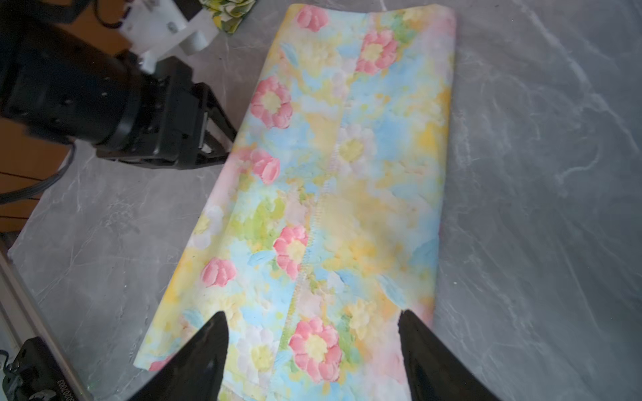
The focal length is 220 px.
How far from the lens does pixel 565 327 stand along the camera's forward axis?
164mm

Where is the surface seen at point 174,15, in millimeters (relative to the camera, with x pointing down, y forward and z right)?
(-134, 179, -112)

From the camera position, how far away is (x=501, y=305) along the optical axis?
176 mm

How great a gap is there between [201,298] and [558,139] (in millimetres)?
338

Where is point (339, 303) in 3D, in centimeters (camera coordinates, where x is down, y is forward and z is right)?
(8.5, 18.9, 2.1)

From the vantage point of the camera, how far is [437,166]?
187 millimetres

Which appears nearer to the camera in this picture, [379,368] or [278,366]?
[379,368]

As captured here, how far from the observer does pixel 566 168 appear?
0.593 feet

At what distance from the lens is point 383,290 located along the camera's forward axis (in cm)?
18.1

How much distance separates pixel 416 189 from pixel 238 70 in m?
0.259

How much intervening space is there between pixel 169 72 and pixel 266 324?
200mm

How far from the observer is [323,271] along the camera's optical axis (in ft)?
0.653

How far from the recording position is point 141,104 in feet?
0.502

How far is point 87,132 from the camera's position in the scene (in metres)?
0.141

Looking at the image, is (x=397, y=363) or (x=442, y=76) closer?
(x=397, y=363)

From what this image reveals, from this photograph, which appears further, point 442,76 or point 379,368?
point 442,76

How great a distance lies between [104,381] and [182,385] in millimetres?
325

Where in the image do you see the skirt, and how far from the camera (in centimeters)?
[348, 191], 21.2 centimeters
